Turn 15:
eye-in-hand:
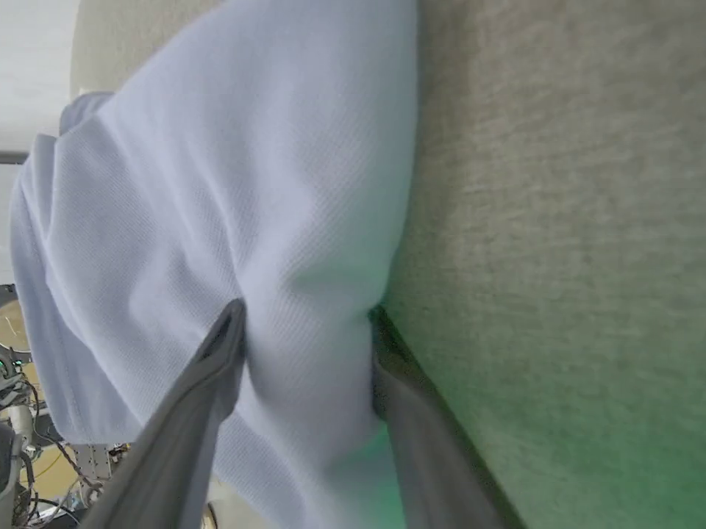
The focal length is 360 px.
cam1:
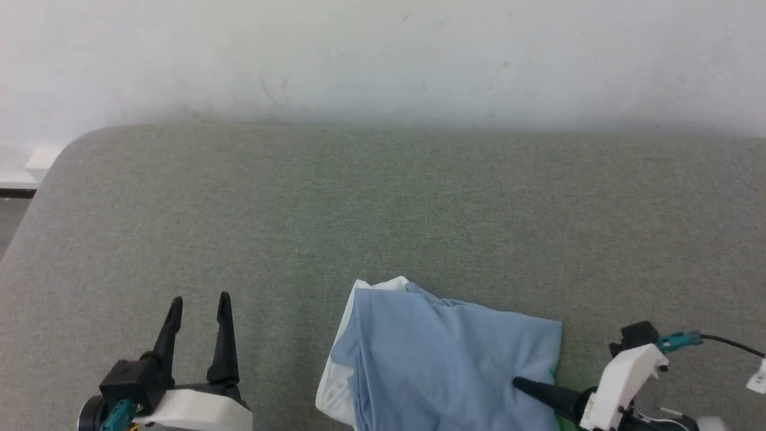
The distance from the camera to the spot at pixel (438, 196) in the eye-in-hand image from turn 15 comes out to 82 millimeters.
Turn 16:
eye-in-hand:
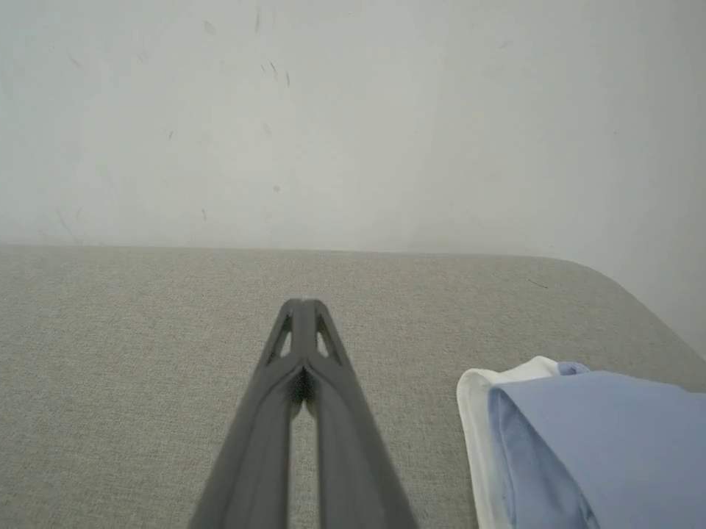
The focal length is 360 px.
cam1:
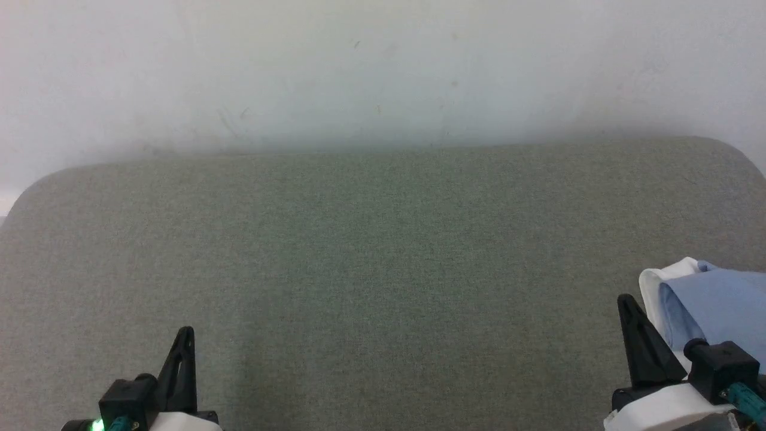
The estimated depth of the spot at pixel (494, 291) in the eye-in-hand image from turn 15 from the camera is 76 millimeters.
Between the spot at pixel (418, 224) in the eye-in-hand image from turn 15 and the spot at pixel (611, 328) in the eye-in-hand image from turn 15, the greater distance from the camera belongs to the spot at pixel (418, 224) in the eye-in-hand image from turn 15.
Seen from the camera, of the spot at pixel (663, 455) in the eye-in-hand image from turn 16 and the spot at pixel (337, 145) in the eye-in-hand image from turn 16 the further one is the spot at pixel (337, 145) in the eye-in-hand image from turn 16.
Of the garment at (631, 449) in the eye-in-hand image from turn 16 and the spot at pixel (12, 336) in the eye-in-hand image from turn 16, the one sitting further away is the spot at pixel (12, 336) in the eye-in-hand image from turn 16.
